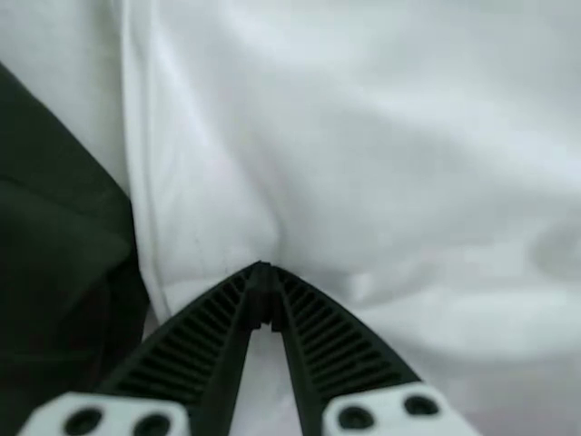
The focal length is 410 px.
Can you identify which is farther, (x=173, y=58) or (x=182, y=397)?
(x=173, y=58)

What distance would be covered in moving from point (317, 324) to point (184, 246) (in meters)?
0.051

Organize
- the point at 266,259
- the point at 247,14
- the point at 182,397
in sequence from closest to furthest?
the point at 182,397, the point at 247,14, the point at 266,259

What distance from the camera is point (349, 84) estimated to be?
0.116m

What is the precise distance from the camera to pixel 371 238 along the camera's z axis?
127mm

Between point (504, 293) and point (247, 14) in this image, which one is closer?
point (247, 14)

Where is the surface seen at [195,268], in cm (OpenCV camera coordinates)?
(-3.0, 1.6, 13.0)

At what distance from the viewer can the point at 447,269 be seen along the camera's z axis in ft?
0.435

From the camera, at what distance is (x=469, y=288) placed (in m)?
0.134

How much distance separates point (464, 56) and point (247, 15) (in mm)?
63

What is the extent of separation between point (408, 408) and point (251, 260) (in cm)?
6.9

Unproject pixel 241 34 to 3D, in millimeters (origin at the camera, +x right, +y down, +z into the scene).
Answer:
(-13, -50, 112)

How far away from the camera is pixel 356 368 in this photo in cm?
8.6

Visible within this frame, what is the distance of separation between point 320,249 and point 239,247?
26 mm

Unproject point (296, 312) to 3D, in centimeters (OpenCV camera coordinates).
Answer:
(0.2, 2.5, 10.9)

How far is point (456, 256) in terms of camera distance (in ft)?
0.433

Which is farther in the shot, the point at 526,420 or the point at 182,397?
the point at 526,420

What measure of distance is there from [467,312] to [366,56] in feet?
0.282

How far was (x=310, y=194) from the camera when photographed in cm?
12.3

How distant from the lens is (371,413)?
7.3 centimetres

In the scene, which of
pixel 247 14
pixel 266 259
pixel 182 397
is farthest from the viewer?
pixel 266 259

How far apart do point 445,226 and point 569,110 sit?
4.9cm

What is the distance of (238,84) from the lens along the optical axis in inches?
4.58
